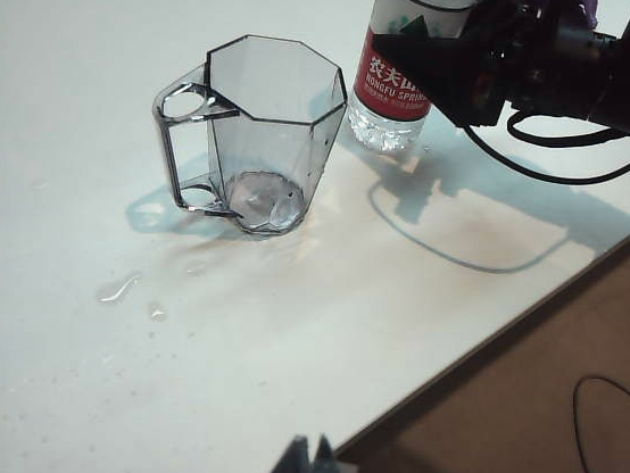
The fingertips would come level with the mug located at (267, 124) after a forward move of 21.1 cm.
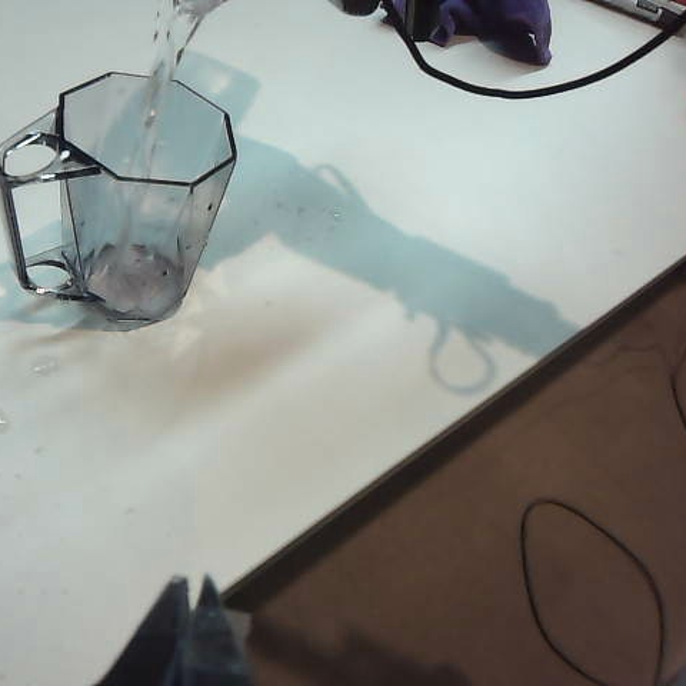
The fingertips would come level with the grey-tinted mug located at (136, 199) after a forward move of 21.5 cm.
